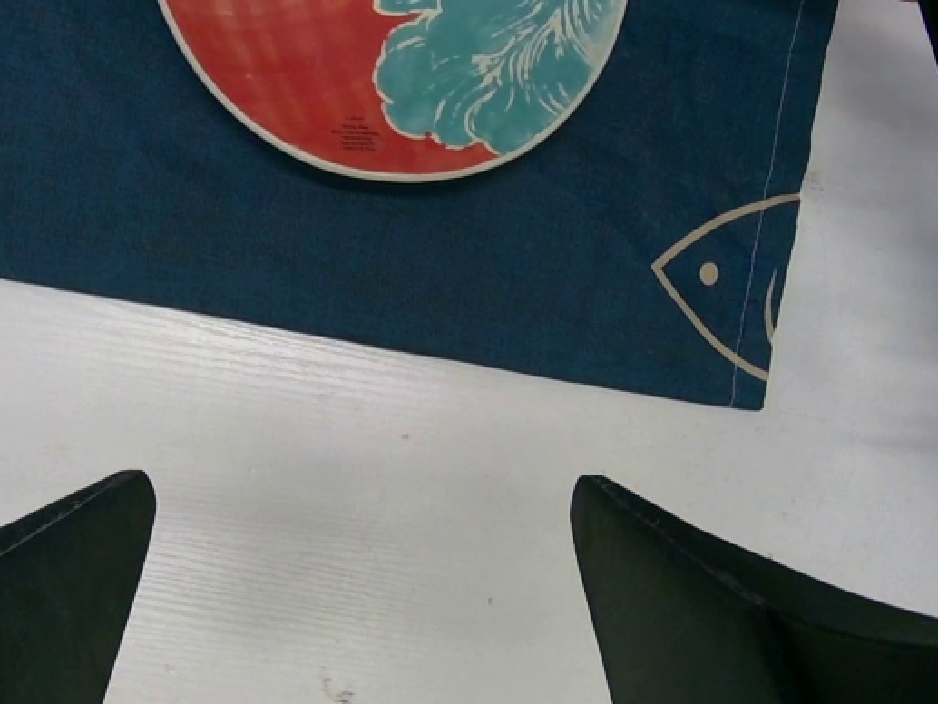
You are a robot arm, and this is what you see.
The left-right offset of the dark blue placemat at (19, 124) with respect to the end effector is 0.157 metres left.
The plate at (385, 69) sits 0.240 metres from the gripper's fingertips.
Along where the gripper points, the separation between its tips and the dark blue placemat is 0.208 metres.
